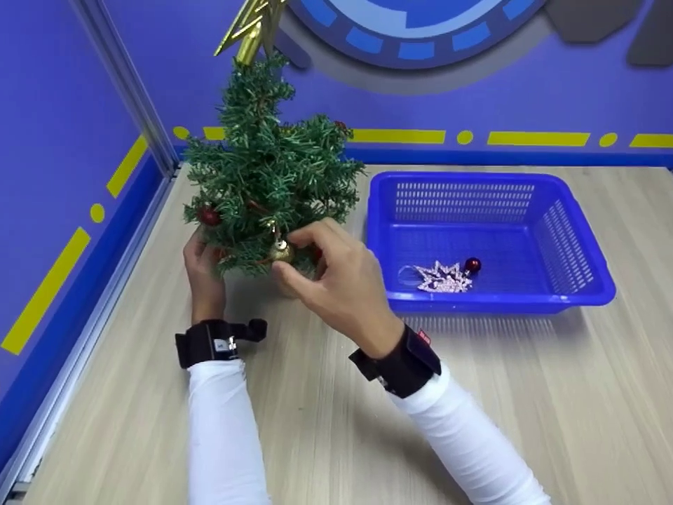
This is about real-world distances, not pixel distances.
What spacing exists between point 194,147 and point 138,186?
45.2 cm

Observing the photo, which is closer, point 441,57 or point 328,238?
point 328,238

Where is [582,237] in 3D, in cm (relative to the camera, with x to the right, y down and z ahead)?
(38.8, -2.4, 55.9)

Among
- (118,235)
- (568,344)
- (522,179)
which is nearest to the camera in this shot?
(568,344)

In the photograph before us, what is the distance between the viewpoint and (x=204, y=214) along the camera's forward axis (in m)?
0.453

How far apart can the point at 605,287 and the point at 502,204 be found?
0.241 meters

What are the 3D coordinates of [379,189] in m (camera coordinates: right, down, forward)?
(0.077, -0.113, 0.655)

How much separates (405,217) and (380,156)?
0.206 meters

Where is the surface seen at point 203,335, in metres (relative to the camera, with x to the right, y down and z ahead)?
(-0.175, 0.110, 0.508)

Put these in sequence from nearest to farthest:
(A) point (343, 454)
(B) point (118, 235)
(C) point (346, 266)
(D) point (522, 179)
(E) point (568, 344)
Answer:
(C) point (346, 266)
(A) point (343, 454)
(E) point (568, 344)
(D) point (522, 179)
(B) point (118, 235)

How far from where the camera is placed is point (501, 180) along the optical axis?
2.151ft

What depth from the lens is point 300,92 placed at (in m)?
0.756

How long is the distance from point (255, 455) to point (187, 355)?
154mm

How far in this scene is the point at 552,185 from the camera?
2.085 feet

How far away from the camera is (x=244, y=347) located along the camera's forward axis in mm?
590

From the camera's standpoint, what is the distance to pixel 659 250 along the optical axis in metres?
0.656

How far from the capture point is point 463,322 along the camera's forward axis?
0.592 metres

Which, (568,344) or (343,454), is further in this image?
(568,344)

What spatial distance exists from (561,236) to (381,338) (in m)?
0.436

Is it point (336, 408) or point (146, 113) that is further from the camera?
point (146, 113)

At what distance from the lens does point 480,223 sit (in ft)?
2.322

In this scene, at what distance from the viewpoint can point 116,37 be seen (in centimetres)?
68.9

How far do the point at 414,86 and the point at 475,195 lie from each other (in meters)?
0.265
